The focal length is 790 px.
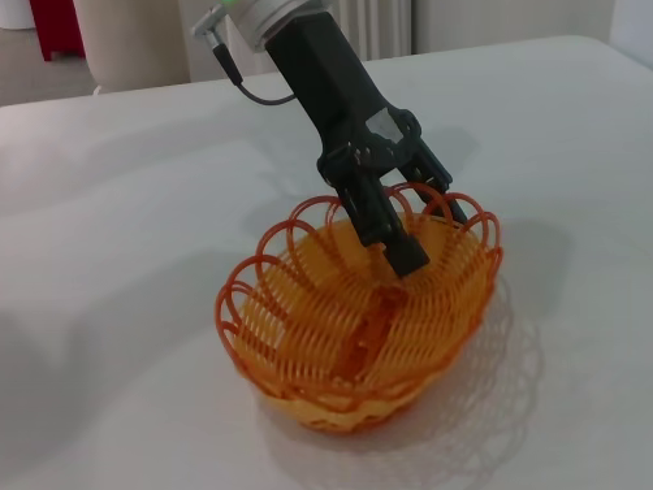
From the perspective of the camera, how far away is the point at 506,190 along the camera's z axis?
0.537 m

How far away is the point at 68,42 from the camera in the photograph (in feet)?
9.221

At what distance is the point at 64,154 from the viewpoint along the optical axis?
626 mm

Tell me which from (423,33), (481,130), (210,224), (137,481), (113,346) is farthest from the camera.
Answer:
(423,33)

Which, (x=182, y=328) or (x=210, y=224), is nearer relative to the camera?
(x=182, y=328)

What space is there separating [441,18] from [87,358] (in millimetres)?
1635

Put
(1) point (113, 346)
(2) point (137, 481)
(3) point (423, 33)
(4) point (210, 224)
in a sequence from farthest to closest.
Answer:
1. (3) point (423, 33)
2. (4) point (210, 224)
3. (1) point (113, 346)
4. (2) point (137, 481)

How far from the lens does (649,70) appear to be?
2.359ft

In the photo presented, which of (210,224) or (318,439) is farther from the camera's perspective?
(210,224)

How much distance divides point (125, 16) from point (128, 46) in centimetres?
8.2

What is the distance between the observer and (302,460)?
0.335m

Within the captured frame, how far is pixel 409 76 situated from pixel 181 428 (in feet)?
1.567

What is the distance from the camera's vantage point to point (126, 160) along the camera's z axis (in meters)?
0.610

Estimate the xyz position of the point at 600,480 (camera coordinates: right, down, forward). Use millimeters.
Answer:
(110, 95, 316)

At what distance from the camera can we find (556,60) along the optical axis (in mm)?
760

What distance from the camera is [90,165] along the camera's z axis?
0.607m

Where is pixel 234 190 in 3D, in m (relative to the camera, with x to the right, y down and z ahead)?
(-0.065, -0.039, 0.558)

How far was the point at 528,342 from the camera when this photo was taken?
0.394 metres

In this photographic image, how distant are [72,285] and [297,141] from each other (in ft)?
0.760

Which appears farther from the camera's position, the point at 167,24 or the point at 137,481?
the point at 167,24

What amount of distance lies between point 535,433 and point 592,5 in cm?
104.2

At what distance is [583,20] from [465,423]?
1066 millimetres

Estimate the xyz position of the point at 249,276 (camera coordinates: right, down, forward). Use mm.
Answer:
(-45, 18, 456)
